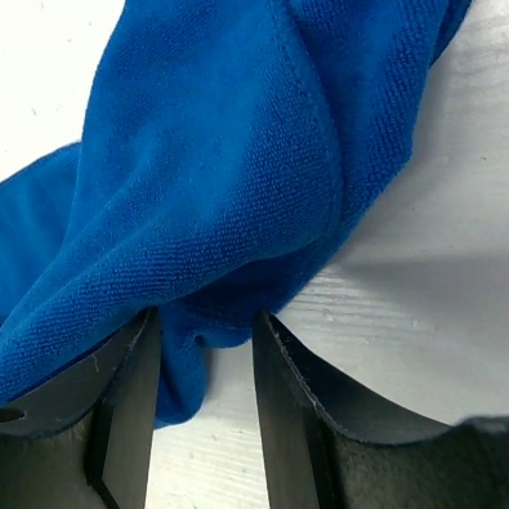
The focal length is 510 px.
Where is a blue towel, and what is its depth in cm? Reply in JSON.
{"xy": [260, 77], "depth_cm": 12.9}
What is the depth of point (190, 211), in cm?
13.1
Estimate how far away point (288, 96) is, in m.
0.12
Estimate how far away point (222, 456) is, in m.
0.22
